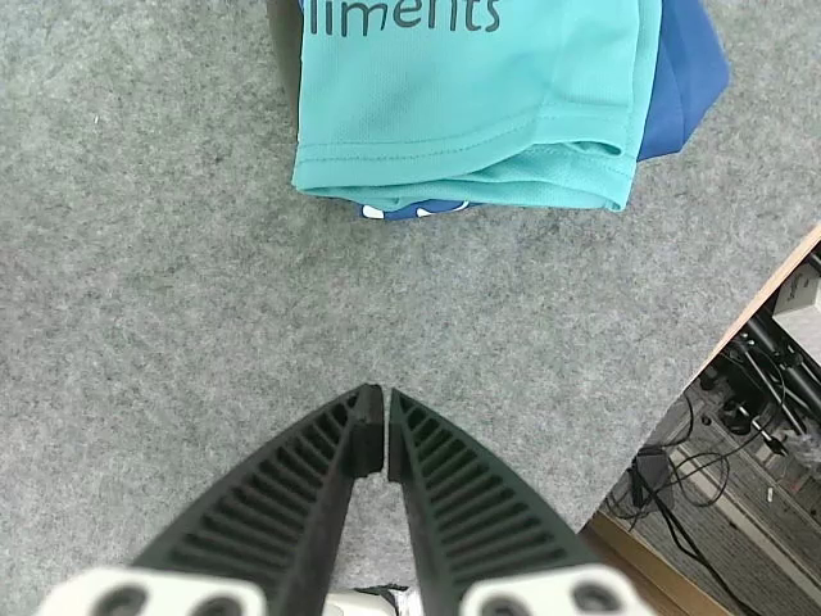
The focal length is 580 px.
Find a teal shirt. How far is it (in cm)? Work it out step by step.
Pixel: (475, 116)
Opposite edges: (300, 105), (647, 105)
Span in pixels = 647 - 300 = 347 px
Physical span ≈ 13.3 cm
Depth = focal length × physical span / span in pixels = 580 × 13.3 / 347 = 22.2 cm
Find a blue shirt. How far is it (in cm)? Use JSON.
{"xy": [686, 66], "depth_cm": 21.7}
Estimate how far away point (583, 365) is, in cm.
28.1
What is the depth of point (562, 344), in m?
0.282
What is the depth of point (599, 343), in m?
0.284
